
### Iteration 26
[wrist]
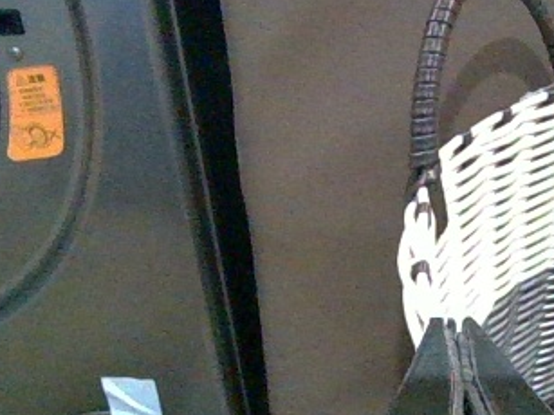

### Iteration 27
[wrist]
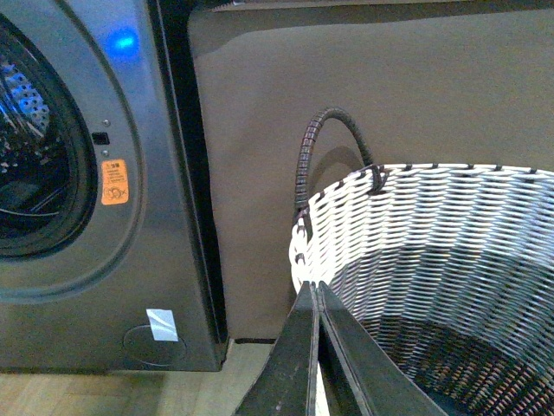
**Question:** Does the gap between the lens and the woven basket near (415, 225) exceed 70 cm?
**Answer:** No

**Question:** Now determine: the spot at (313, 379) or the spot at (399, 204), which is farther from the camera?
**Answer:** The spot at (399, 204)

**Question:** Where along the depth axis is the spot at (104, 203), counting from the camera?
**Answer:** About 45.9 cm

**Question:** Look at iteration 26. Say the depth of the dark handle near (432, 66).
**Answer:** About 29.2 cm

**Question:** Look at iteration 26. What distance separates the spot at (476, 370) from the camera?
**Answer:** About 8.4 cm

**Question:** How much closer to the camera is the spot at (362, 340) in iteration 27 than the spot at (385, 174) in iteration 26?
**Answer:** 39.4 cm

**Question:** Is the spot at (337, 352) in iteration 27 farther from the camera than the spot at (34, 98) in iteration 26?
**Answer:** No

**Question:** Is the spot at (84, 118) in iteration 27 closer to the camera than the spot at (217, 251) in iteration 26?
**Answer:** Yes

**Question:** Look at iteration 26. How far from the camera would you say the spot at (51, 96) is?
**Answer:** About 45.6 cm

